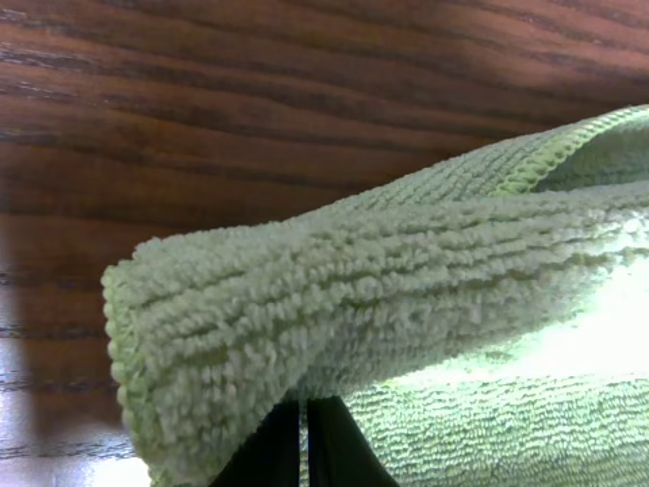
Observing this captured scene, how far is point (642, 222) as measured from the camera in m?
0.090

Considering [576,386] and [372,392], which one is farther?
[576,386]

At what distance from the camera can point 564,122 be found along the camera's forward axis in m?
0.113

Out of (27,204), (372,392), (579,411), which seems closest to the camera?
(27,204)

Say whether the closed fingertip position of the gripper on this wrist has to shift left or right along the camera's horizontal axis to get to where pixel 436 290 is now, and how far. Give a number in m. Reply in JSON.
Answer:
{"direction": "right", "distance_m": 0.026}

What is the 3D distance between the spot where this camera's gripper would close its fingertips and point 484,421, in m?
0.050

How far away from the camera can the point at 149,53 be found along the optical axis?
0.073 meters

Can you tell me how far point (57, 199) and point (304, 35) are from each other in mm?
54

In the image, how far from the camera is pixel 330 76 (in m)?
0.087

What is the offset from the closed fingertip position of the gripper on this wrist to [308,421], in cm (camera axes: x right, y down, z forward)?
(0.4, -0.2, -1.6)

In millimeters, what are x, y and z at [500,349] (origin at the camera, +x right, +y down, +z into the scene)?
(37, 22, 95)

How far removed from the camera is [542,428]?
0.120 m

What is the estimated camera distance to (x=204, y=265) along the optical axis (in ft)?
0.232

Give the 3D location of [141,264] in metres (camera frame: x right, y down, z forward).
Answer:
(-0.031, 0.004, 0.073)

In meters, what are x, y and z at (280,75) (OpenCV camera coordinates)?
(-0.008, -0.032, 0.083)

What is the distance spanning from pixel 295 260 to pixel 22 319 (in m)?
0.050

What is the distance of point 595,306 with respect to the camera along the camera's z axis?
0.089 metres

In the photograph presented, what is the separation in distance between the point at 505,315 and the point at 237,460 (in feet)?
0.170

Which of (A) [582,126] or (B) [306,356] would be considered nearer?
(B) [306,356]

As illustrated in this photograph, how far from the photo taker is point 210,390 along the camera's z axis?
0.218 ft

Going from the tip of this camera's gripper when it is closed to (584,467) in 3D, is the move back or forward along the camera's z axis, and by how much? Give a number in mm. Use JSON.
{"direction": "forward", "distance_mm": 35}

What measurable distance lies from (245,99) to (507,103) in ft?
0.205

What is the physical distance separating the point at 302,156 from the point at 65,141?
1.68 inches

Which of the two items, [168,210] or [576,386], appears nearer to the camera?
[168,210]

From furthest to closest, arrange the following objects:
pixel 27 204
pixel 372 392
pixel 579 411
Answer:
pixel 579 411, pixel 372 392, pixel 27 204

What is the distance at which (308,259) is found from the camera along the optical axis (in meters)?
0.073

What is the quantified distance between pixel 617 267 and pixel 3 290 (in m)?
0.113
